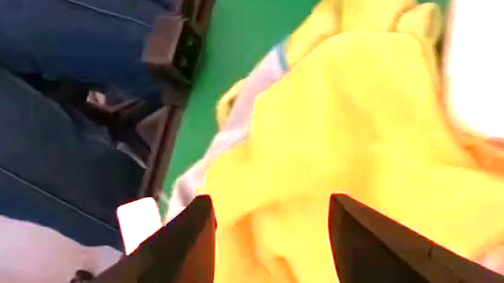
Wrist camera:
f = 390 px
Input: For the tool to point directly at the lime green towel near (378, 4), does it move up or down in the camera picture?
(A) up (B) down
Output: A
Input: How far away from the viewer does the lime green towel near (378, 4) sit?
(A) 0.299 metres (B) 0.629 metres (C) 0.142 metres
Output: A
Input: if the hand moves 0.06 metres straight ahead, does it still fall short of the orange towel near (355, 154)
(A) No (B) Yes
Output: B
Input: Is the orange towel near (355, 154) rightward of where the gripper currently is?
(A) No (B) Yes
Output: B
